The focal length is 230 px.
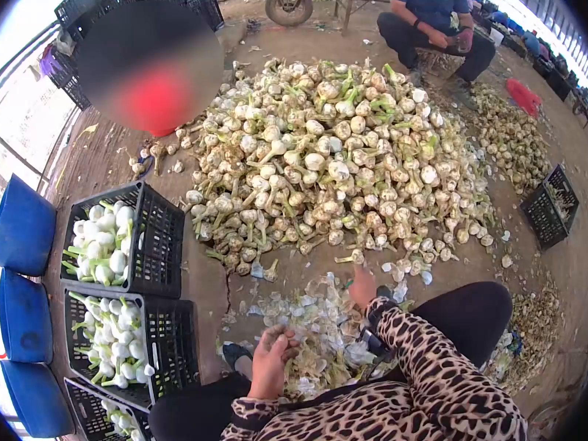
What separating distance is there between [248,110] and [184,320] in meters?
0.622

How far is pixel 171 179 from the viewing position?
0.714 meters

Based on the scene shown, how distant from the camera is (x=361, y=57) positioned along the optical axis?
3.323ft

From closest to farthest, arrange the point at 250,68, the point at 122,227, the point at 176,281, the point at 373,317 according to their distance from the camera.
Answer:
1. the point at 373,317
2. the point at 122,227
3. the point at 176,281
4. the point at 250,68

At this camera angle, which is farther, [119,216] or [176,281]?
[176,281]

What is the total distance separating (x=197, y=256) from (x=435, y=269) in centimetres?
79.7

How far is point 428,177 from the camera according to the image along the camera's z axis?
60.8cm

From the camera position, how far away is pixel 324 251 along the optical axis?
0.720 metres

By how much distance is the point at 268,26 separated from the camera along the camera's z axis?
1.357 meters

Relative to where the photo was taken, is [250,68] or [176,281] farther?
[250,68]

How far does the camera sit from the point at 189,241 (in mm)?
633

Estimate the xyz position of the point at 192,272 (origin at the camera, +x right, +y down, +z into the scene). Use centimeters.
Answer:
(-29.5, 15.2, 60.0)

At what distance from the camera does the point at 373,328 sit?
431 mm

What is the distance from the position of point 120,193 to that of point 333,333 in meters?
0.711

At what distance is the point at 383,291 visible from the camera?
2.151 feet

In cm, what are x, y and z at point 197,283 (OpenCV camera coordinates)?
(-27.8, 18.4, 59.3)

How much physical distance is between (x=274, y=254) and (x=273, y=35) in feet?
5.083

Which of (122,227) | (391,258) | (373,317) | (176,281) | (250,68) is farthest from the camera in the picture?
(250,68)

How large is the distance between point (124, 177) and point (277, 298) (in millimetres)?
773

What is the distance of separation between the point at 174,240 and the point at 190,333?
277mm

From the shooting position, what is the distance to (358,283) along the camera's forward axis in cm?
52.0

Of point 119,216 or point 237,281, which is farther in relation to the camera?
point 237,281

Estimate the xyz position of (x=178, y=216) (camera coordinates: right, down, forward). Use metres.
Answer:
(-0.360, -0.013, 0.641)
